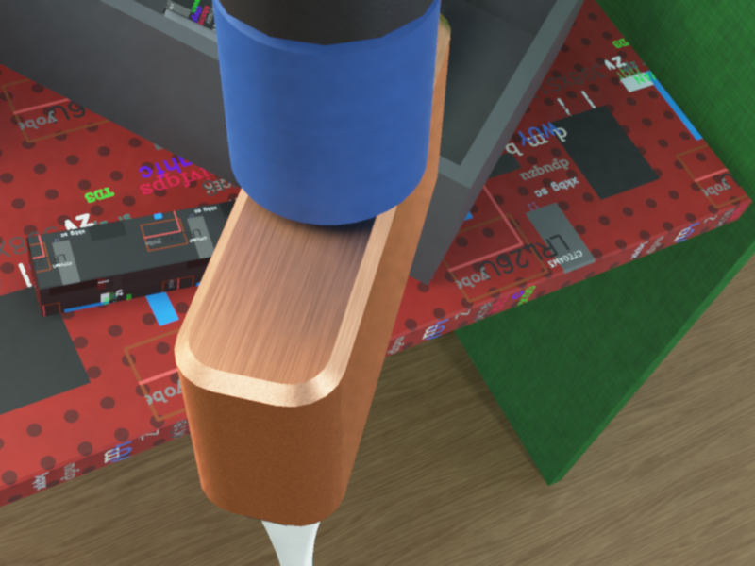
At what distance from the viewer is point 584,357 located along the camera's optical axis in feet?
4.315

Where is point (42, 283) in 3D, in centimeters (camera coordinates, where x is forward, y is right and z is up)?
(73.7, -21.6, 0.0)

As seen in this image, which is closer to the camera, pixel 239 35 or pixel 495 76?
pixel 239 35

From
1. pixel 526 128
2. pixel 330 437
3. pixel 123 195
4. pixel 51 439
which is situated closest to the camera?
pixel 330 437

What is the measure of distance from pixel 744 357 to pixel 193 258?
3.661 feet

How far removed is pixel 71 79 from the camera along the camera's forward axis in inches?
33.29

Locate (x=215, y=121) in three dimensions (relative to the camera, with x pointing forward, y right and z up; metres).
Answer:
(0.806, -0.114, 0.114)

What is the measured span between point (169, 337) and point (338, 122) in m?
0.567

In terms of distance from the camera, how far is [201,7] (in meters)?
0.839

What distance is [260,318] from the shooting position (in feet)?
0.788

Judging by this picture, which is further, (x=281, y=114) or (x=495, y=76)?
(x=495, y=76)

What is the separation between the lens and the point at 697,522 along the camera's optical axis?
1.504 m

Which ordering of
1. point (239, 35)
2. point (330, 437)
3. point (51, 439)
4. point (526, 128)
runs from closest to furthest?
1. point (239, 35)
2. point (330, 437)
3. point (51, 439)
4. point (526, 128)

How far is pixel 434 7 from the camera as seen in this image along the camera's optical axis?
22.4 cm

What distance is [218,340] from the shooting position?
23.7 centimetres

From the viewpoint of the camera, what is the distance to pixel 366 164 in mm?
240

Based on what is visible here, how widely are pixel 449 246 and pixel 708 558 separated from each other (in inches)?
32.20

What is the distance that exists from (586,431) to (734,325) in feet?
1.456

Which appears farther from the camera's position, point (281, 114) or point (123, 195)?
point (123, 195)

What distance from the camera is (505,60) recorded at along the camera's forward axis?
3.196 ft

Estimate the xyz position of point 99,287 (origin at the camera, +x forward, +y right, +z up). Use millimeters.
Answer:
(757, -185, -3)

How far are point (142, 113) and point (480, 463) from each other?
80.4cm

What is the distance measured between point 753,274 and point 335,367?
5.328 feet
